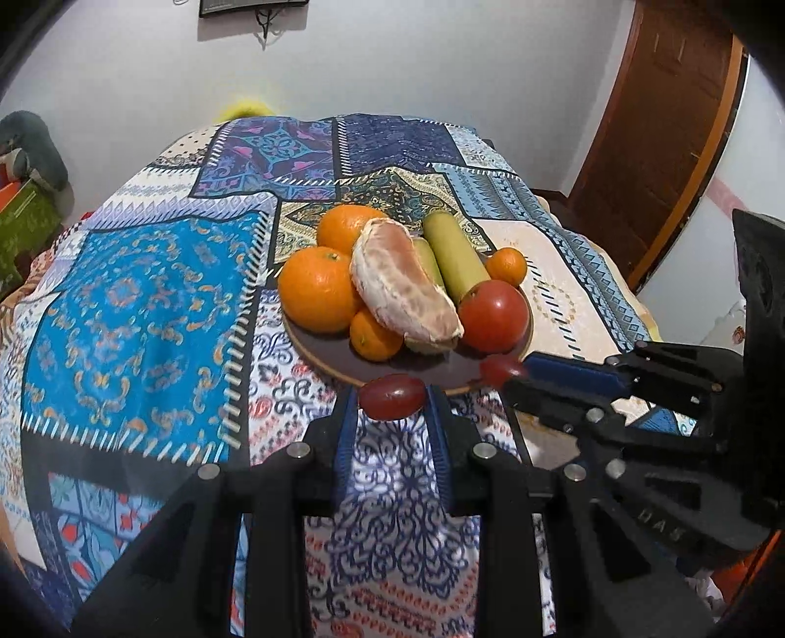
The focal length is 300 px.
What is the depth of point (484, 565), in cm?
4.5
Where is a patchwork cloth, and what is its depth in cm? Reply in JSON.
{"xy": [148, 357], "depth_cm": 15.7}
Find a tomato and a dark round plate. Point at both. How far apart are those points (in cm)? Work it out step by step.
Tomato: pixel (393, 397), depth ≈ 11.5 cm
Dark round plate: pixel (454, 371), depth ≈ 19.0 cm
Offset in the image plane ≈ 3.9 cm
Depth offset = 19.0 - 11.5 = 7.5 cm
Distance = sqrt(offset in the image plane^2 + depth offset^2) = sqrt(3.9^2 + 7.5^2) = 8.5 cm
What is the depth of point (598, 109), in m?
1.31
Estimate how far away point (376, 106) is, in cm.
107.4
